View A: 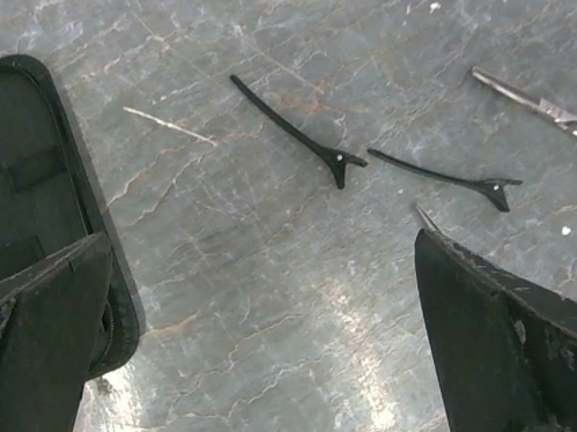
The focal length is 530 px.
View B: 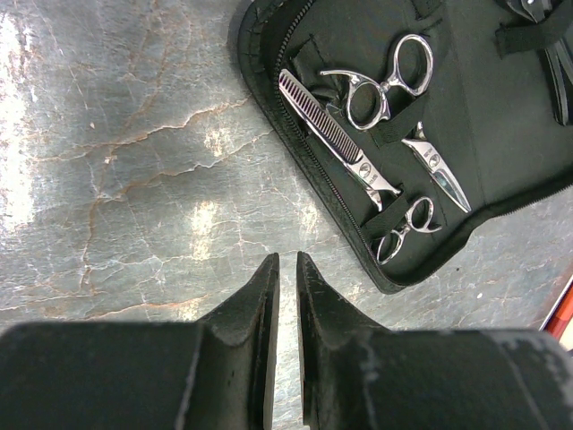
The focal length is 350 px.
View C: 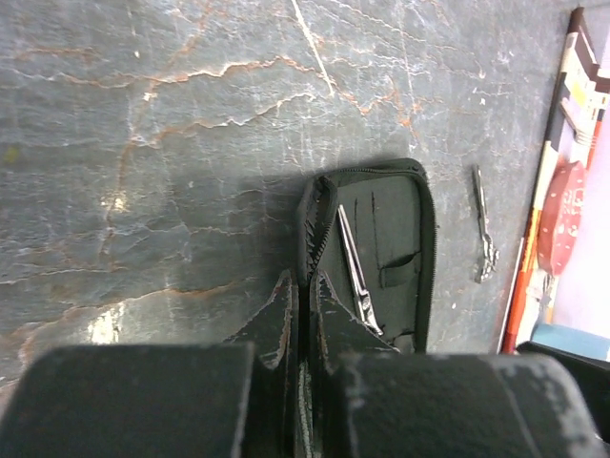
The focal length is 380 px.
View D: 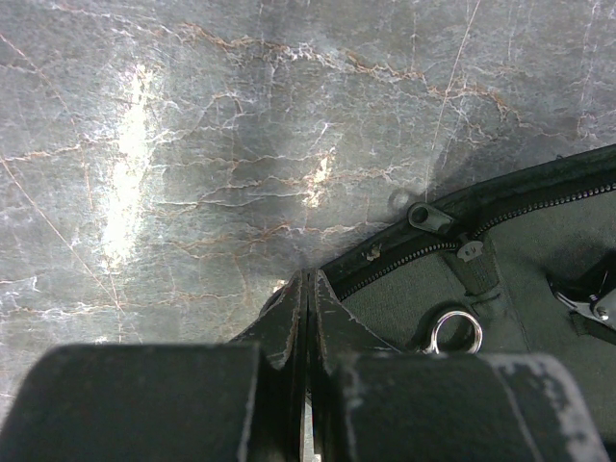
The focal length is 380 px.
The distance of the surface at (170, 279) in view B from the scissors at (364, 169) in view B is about 12cm.
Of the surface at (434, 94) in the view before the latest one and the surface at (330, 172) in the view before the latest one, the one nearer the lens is the surface at (330, 172) in the view before the latest one.
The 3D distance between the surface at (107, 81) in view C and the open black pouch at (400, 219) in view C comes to 20cm.
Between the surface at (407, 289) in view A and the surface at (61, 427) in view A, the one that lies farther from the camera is the surface at (407, 289) in view A.
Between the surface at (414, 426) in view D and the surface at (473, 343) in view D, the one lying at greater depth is the surface at (473, 343) in view D.
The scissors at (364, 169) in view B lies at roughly 19cm from the camera.
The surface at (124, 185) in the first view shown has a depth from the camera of 36cm.
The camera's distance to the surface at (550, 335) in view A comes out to 8cm.
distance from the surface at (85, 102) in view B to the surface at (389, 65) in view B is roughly 14cm
